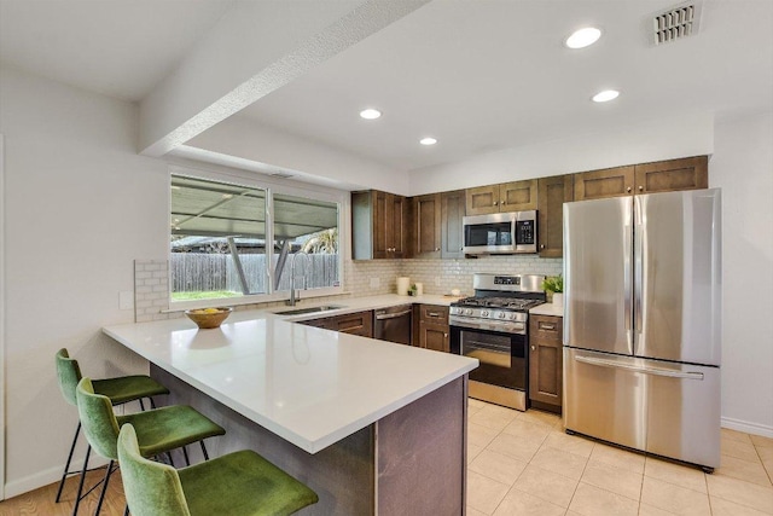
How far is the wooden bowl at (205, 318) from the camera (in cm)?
238.9
